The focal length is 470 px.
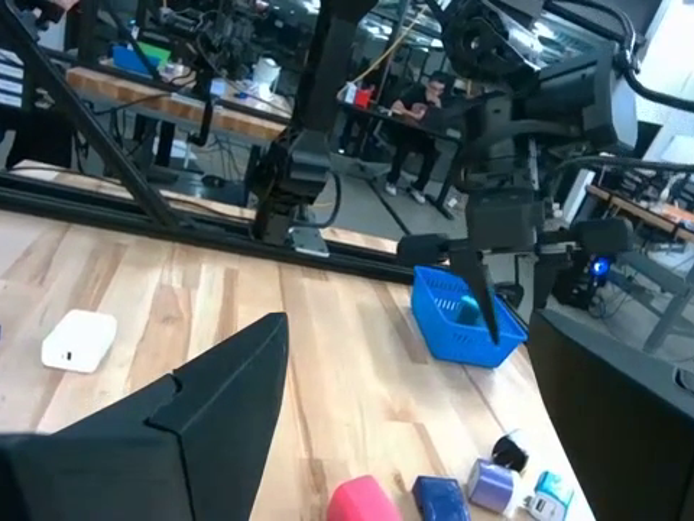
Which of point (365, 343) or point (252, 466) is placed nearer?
point (252, 466)

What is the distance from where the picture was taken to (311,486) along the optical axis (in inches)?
13.74

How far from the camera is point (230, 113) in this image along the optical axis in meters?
1.57

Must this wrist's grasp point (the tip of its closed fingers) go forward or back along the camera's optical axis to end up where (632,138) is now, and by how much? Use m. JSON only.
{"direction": "forward", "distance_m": 0.216}

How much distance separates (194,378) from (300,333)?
1.506 feet

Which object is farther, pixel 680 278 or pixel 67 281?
pixel 680 278

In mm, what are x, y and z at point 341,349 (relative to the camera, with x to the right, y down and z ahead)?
(-5, 98, 523)

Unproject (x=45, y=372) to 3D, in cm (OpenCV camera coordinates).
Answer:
(-23.1, 8.6, 37.4)

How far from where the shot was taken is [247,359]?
0.08 m

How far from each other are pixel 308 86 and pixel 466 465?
45.7cm

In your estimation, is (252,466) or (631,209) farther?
(631,209)

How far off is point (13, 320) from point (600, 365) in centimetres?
47.2

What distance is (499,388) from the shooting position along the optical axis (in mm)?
542

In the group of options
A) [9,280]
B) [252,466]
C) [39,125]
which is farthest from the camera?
[39,125]

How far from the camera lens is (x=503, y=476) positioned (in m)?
0.37

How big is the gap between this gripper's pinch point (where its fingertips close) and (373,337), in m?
0.46

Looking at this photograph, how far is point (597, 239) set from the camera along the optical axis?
34.9 cm

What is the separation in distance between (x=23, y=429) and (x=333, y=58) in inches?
18.57

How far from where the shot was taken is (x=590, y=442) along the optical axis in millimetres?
81

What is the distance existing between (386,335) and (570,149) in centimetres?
32.1

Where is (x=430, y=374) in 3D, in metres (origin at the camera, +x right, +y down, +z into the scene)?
(0.095, 0.129, 0.529)

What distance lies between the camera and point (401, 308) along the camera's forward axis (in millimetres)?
655

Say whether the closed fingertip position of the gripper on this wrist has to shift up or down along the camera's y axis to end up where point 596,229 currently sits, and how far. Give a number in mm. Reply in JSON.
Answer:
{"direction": "up", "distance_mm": 42}

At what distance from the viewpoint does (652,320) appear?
3374mm

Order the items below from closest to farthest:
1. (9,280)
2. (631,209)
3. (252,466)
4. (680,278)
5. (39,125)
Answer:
(252,466), (9,280), (39,125), (680,278), (631,209)

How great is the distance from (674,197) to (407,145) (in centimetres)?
233.6

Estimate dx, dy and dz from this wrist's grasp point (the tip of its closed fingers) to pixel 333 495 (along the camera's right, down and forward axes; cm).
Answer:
(-2.6, 14.2, 21.2)
